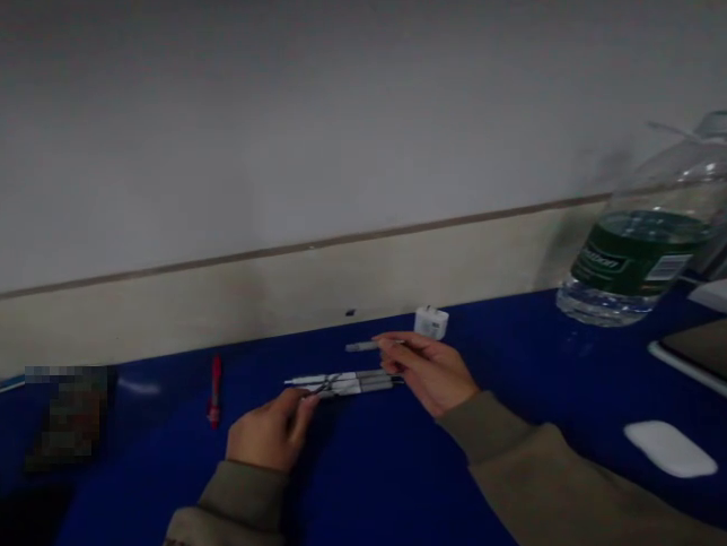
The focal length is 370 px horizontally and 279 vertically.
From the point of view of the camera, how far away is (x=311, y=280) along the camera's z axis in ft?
1.685

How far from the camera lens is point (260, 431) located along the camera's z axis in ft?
1.096

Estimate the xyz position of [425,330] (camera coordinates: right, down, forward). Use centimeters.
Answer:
(8.3, 10.6, 53.2)

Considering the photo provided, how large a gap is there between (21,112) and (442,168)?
1.448 feet

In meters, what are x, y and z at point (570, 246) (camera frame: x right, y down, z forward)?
(0.302, -0.051, 0.614)

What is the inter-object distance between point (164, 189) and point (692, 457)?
59.5cm

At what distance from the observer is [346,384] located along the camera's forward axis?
1.484ft

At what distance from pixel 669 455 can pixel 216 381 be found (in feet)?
1.564

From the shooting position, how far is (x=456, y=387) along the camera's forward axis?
1.213 feet

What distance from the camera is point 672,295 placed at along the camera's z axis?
636 mm

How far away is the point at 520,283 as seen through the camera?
25.01 inches

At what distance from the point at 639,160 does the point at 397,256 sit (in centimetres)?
31.4

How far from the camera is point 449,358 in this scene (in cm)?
40.2

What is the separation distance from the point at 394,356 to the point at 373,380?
0.099 meters

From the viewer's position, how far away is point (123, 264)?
37.9 centimetres

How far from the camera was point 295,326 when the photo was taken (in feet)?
1.814

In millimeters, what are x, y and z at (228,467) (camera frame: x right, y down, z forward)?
(-125, 241, 319)
